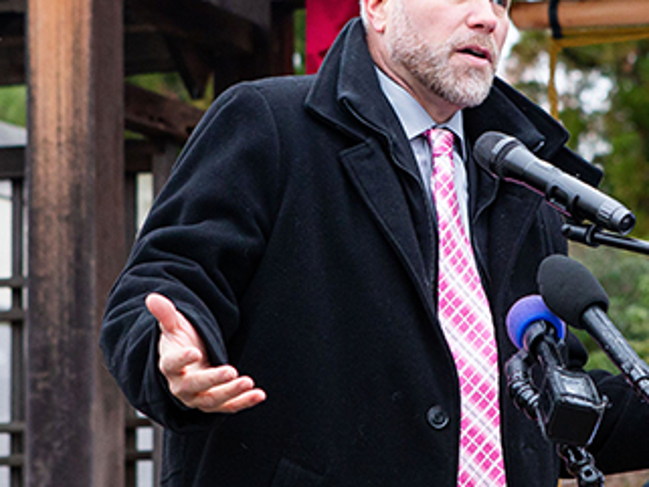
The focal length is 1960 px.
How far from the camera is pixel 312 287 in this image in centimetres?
223

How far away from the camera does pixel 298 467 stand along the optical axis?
217 centimetres

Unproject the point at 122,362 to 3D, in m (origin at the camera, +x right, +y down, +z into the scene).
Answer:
(-0.21, 0.13, 2.09)

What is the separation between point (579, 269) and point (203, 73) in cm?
442

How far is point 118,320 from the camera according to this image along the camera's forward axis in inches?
83.9

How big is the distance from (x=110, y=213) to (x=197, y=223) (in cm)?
256

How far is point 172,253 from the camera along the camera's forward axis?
2164mm

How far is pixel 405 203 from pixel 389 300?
0.44 ft

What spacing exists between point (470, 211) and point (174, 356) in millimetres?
588

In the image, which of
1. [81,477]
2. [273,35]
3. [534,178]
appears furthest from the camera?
[273,35]

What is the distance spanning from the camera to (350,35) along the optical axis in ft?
8.14

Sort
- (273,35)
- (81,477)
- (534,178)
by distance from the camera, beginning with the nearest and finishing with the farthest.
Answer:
1. (534,178)
2. (81,477)
3. (273,35)

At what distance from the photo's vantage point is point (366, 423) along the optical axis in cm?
219

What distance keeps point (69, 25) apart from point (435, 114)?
2429 mm

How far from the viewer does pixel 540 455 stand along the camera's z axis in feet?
7.79

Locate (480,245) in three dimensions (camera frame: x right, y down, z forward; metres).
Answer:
(0.19, 0.00, 2.38)

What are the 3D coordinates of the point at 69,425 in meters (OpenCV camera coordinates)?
(-0.59, 0.42, 4.60)

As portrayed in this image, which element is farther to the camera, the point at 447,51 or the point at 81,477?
the point at 81,477

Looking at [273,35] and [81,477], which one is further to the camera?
[273,35]

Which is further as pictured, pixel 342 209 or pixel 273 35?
pixel 273 35

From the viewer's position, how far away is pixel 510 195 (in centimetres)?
243

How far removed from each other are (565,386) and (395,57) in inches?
25.0

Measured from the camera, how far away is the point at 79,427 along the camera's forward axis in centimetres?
460
